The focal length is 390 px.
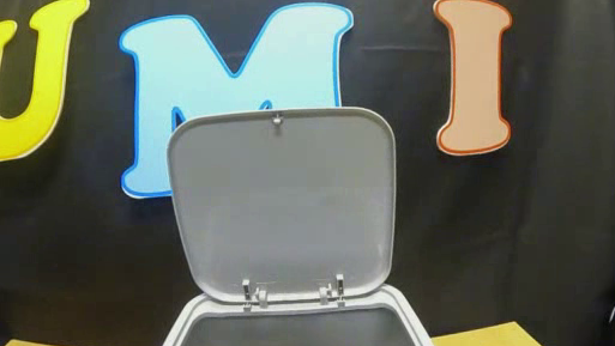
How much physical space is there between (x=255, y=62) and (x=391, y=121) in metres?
0.216

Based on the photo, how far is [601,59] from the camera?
1.774ft

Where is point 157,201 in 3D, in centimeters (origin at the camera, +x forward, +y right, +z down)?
(54.2, -22.4, 4.3)

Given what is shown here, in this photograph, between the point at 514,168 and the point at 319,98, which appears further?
the point at 514,168

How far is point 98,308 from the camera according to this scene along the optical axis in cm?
57.3

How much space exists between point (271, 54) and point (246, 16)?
8.3 centimetres

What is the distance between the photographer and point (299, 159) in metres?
0.302

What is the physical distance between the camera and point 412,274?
0.609 meters

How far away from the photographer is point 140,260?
55.9 cm

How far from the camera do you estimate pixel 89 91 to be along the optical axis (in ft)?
1.698

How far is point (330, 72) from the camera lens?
0.520 metres

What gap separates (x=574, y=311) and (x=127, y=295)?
2.834 feet

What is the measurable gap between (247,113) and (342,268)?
0.173 metres

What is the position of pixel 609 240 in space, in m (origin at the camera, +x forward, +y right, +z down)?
(0.567, 0.578, 0.135)

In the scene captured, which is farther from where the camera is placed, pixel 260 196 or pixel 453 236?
pixel 453 236

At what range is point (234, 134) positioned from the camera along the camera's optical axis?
0.965 ft

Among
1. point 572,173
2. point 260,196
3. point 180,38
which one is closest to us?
point 260,196

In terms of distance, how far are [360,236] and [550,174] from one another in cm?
49.3

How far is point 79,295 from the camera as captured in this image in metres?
0.567

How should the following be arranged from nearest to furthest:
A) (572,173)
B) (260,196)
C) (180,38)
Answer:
1. (260,196)
2. (180,38)
3. (572,173)

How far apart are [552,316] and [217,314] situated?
26.94 inches

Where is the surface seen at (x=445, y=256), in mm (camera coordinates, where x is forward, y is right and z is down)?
(617, 235, 162)

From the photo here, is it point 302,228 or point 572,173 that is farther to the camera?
point 572,173
